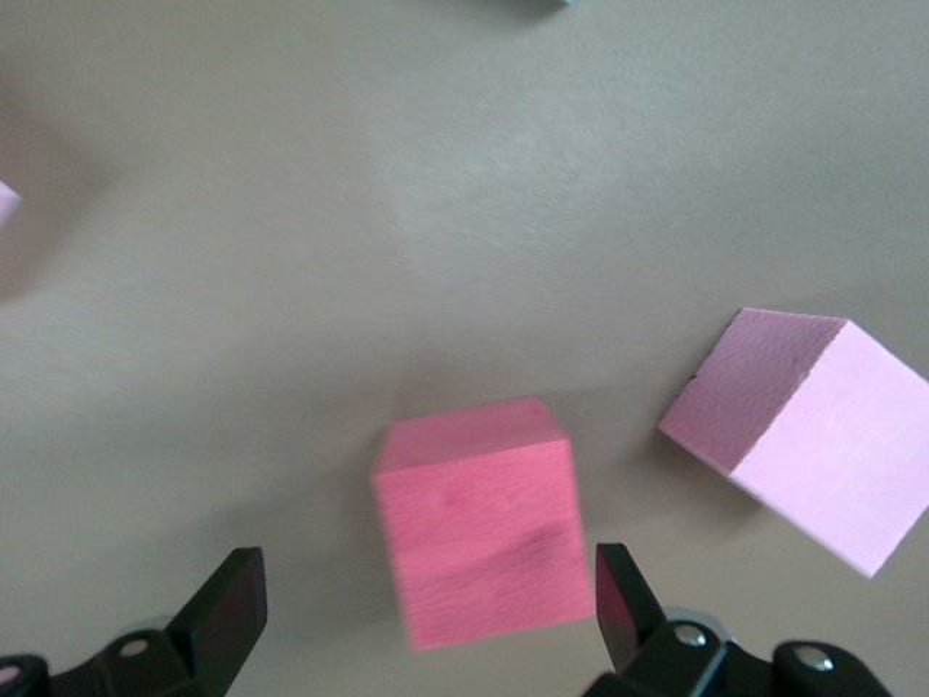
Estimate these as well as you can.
If the pink cube at column 799, row 407 and the pinkish-red block at column 475, row 487 got mixed up and traded places, where would the pink cube at column 799, row 407 sit relative to the pinkish-red block at column 475, row 487 afterward, left or right? Answer: left
Which direction, right or left, must x grow across the image so that the pink cube at column 799, row 407 gets a smaller x than the pinkish-red block at column 475, row 487? Answer: left
